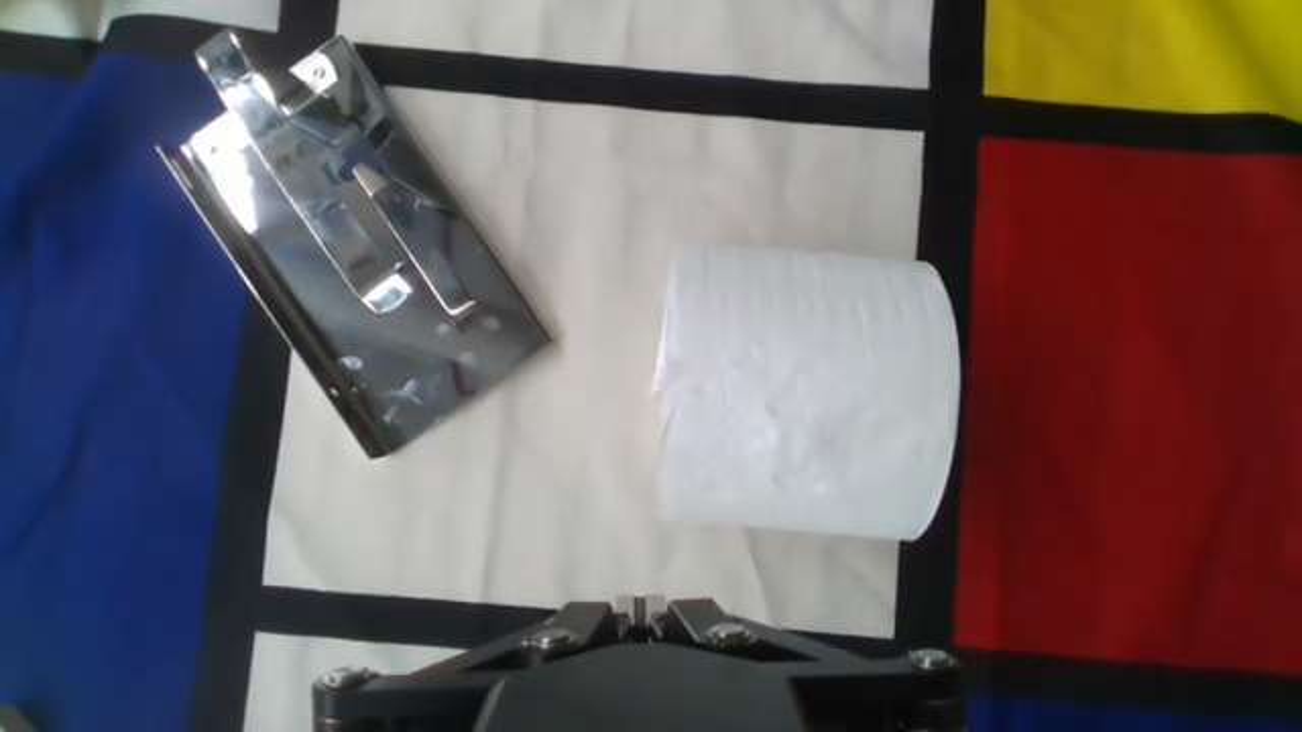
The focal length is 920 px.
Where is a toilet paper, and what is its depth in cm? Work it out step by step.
Pixel: (806, 369)
Edge pixels: (655, 378), (957, 404)
Apparent size = sqrt((957 - 655)^2 + (404 - 378)^2) = 303 px
Actual size ≈ 10.9 cm
Distance from the camera = focal length * actual size / apparent size = 920 * 10.9 / 303 = 33.1 cm
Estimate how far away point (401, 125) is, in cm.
45.1
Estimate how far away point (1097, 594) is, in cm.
43.1
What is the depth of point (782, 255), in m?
0.36
